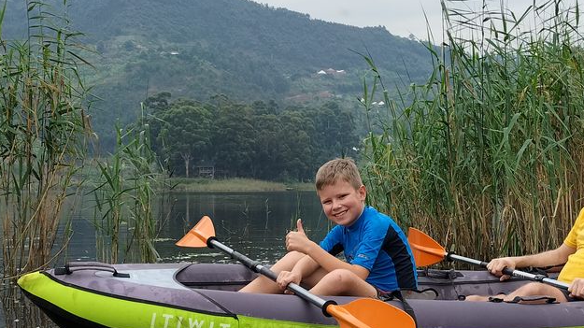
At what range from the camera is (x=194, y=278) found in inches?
192

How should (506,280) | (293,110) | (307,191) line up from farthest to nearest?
1. (293,110)
2. (307,191)
3. (506,280)

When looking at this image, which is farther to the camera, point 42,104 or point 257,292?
point 42,104

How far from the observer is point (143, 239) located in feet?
24.0

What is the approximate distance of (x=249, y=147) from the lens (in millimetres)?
40780

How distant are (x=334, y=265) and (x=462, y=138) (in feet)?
8.55

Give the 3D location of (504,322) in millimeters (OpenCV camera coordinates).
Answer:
(1033, 772, 4163)

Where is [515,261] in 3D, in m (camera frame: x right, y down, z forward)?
(1.28, 0.56, 4.92)

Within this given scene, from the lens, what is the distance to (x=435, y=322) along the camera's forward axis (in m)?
4.08

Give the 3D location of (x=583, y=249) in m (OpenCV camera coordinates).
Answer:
(1.60, 0.47, 4.71)

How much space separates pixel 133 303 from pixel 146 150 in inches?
149

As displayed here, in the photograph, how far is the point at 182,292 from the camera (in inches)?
157

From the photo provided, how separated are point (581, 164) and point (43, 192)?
416cm

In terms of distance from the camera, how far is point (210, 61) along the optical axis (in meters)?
76.7

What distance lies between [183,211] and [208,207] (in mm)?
1918

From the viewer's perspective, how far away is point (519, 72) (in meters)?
6.62

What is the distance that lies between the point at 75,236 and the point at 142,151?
625cm

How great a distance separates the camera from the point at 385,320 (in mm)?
3796

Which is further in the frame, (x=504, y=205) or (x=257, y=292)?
(x=504, y=205)

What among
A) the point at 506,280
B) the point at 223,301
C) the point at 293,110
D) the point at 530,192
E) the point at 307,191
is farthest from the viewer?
the point at 293,110

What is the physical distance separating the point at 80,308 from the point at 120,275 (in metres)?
0.57

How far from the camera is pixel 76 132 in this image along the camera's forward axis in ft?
22.6

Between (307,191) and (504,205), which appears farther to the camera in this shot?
(307,191)
